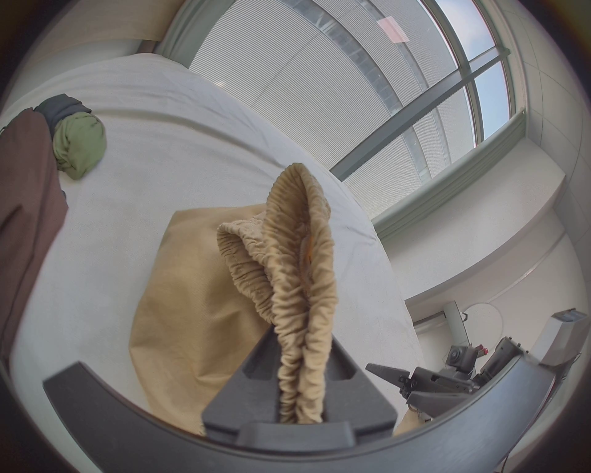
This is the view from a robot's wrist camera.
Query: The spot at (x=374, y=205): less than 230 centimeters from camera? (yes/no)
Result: yes
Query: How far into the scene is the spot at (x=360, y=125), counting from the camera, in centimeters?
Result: 103.9 centimeters
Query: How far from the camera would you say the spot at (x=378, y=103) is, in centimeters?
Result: 89.5 centimeters
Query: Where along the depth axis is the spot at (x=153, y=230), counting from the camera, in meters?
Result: 0.165 meters
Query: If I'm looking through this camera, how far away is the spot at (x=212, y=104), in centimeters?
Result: 45.7 centimeters
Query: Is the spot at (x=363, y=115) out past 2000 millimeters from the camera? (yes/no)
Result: no
